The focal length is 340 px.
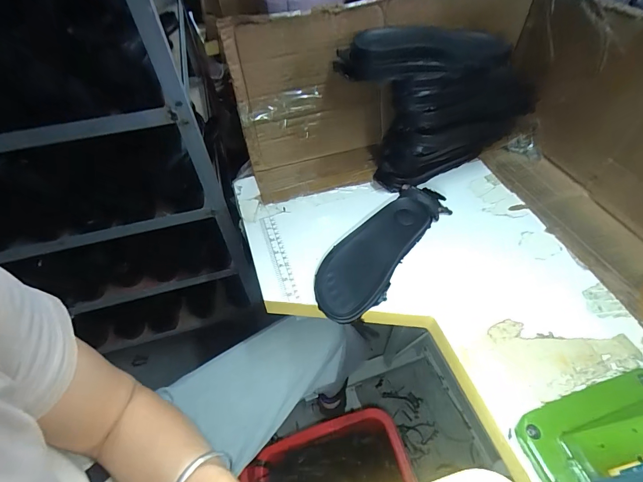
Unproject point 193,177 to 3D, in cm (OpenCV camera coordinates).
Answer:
(-27.1, -13.5, 72.8)

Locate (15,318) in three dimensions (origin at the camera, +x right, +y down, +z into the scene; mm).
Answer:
(-197, 50, 222)

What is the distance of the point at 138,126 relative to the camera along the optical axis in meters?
0.622

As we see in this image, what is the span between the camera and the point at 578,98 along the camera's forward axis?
0.545 meters

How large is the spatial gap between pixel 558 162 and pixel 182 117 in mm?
671

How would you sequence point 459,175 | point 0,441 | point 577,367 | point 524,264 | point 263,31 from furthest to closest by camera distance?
point 459,175
point 263,31
point 524,264
point 577,367
point 0,441

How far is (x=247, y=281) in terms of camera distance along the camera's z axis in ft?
3.534

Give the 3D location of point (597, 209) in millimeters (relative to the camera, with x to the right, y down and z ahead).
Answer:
(440, -50, 549)

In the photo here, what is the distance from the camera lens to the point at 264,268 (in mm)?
519

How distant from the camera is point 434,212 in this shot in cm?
55.2

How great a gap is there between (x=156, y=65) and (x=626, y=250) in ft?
2.550

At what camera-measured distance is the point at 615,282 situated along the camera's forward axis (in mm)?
475

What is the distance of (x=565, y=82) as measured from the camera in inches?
21.68

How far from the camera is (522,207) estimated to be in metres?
0.567

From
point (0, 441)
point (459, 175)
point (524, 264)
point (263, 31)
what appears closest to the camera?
point (0, 441)

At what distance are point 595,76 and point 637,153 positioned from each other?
5.08 inches

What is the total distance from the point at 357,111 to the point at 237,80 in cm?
21.6

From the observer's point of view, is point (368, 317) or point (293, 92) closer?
point (368, 317)

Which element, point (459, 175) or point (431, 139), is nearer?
point (431, 139)

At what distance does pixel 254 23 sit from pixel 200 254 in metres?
0.539

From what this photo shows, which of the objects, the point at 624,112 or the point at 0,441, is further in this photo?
the point at 624,112

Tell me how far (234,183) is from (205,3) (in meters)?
0.912

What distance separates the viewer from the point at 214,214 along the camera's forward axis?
795mm
